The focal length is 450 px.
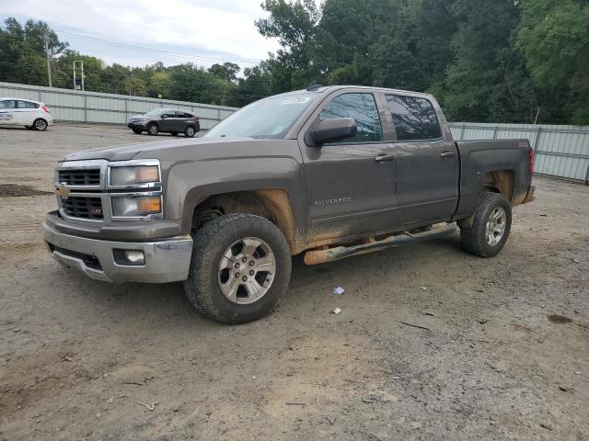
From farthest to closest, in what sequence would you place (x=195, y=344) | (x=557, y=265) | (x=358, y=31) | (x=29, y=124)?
1. (x=358, y=31)
2. (x=29, y=124)
3. (x=557, y=265)
4. (x=195, y=344)

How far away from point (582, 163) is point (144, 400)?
18191mm

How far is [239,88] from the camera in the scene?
66188 millimetres

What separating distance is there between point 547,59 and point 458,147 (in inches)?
581

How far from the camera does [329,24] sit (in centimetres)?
5497

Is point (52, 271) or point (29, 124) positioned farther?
point (29, 124)

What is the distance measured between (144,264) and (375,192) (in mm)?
2250

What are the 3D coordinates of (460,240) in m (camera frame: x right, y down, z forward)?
(2.17, 0.26, 5.94)

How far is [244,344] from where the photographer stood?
3322 mm

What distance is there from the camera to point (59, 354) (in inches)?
121

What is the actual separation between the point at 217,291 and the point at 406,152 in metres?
2.45

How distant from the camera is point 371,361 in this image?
3.15m

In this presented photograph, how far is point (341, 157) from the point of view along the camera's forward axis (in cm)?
407

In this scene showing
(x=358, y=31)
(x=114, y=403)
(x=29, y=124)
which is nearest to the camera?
(x=114, y=403)

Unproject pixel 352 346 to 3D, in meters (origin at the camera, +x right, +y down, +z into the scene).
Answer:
(0.43, 0.93, 3.35)

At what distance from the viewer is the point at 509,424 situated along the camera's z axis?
8.28ft

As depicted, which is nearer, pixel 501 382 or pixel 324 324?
pixel 501 382

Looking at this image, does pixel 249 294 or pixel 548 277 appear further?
pixel 548 277

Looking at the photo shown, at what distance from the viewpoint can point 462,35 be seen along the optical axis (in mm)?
31969

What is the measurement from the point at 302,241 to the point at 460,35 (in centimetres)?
3360

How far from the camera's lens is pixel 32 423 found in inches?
94.2

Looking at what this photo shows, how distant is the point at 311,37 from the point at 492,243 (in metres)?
57.8

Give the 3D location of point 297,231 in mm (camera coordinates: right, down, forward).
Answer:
(28, 90, 3881)
